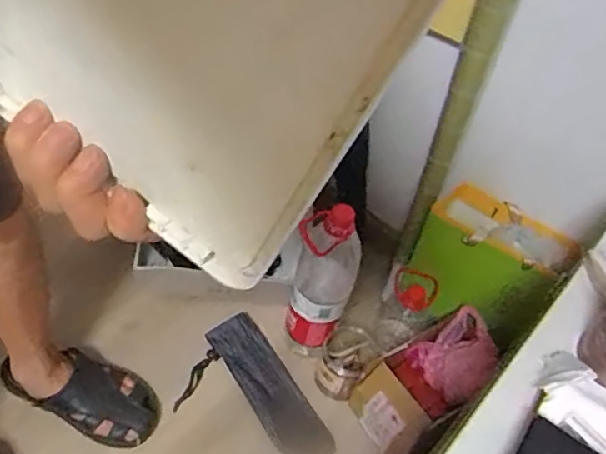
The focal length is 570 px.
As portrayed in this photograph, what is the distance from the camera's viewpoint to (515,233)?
2.738ft

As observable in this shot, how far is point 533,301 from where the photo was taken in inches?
30.48

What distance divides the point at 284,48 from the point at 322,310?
2.073 ft

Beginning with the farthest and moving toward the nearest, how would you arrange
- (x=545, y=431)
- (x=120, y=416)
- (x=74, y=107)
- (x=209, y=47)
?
(x=120, y=416) → (x=545, y=431) → (x=74, y=107) → (x=209, y=47)

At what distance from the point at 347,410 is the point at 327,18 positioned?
2.543 ft

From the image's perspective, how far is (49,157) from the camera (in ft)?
0.910

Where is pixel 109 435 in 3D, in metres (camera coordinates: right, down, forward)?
(-0.272, 0.292, 0.783)

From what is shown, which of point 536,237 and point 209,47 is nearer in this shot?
point 209,47

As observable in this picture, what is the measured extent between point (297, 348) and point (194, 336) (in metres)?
0.184

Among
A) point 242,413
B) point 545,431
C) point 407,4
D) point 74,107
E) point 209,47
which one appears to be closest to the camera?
point 407,4

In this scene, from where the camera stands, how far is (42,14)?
253 millimetres

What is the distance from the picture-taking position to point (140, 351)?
0.959 metres

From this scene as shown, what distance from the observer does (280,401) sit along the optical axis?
863 mm

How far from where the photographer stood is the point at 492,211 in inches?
34.05

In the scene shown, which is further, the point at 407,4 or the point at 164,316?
the point at 164,316

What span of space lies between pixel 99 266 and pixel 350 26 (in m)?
0.894

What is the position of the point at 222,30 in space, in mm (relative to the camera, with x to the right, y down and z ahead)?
(-32, -77, 224)

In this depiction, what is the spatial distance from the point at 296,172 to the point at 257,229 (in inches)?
1.52

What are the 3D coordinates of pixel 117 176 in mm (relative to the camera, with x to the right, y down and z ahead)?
(-94, -26, 286)

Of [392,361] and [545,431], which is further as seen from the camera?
[392,361]

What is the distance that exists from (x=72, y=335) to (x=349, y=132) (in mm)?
864

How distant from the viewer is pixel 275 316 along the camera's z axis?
956 millimetres

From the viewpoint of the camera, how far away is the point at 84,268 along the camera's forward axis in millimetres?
984
